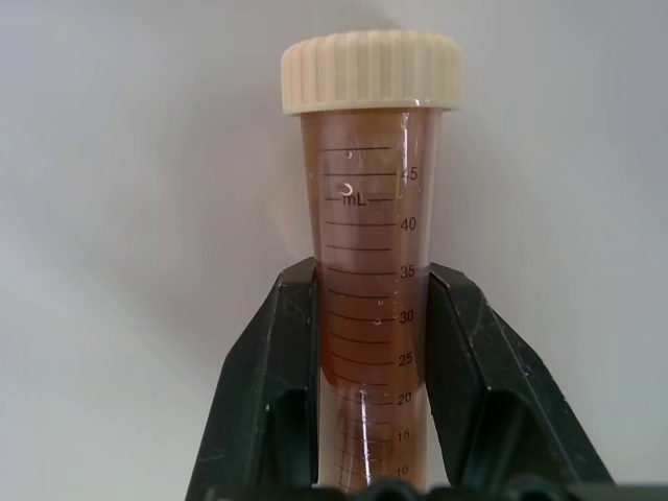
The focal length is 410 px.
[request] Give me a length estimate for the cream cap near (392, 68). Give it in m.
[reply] Approximately 0.032 metres.
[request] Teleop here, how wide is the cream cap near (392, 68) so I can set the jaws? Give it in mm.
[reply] Approximately 12 millimetres.
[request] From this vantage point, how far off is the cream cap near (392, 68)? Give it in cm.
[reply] Approximately 6.6 centimetres.
